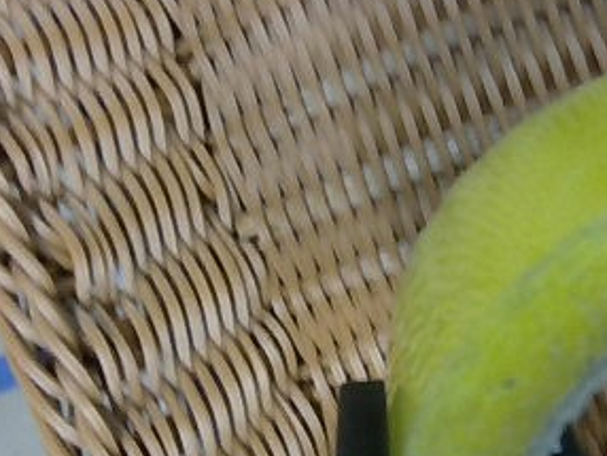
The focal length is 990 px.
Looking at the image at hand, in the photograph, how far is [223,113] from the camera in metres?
0.253

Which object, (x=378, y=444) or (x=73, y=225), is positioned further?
(x=73, y=225)

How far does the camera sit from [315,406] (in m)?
0.257

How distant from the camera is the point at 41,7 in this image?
0.231 meters

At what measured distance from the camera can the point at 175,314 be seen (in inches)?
9.16

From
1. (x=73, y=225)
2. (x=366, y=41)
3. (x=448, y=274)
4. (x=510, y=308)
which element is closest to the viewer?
(x=510, y=308)

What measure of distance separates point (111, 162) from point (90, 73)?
22 millimetres

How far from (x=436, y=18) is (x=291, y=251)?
68mm

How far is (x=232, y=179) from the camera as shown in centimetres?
25.3

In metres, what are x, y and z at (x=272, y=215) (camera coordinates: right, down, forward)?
(-0.008, -0.003, 0.254)

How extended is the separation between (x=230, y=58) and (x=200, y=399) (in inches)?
3.33

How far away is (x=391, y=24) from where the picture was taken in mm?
240

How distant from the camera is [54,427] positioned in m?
0.208

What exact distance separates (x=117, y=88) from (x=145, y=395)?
0.238ft

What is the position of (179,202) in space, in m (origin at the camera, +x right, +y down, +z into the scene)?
(-0.030, -0.006, 0.241)

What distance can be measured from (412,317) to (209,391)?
0.104m

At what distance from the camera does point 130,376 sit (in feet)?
0.719

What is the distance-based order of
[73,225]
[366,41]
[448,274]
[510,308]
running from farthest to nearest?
[366,41], [73,225], [448,274], [510,308]

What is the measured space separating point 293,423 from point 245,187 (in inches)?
2.37

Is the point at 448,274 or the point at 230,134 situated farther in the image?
the point at 230,134

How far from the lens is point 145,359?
0.733 ft

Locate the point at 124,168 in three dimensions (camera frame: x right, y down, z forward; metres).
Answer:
(-0.041, -0.014, 0.233)

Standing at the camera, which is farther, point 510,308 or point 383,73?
point 383,73
